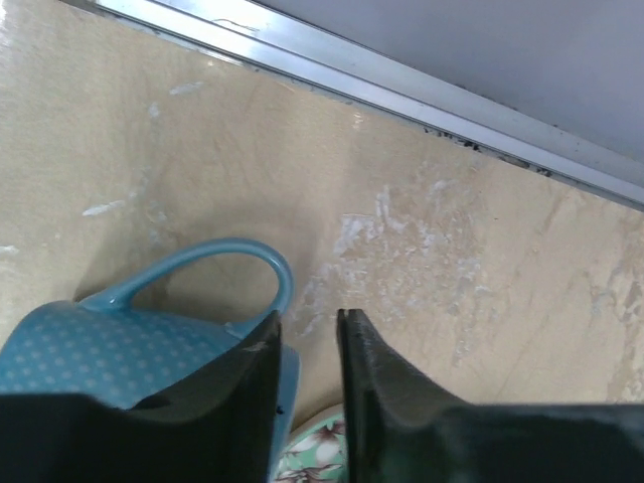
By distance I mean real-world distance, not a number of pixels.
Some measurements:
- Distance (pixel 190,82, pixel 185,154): 1.2 inches.
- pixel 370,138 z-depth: 8.3 inches.
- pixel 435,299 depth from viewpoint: 9.7 inches.
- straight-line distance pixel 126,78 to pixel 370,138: 4.3 inches.
